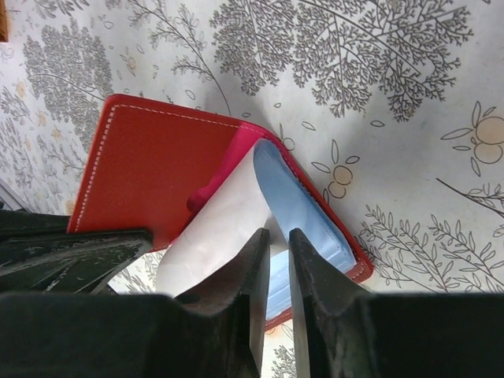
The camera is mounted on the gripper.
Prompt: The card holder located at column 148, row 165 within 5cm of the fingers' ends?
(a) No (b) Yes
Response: (a) No

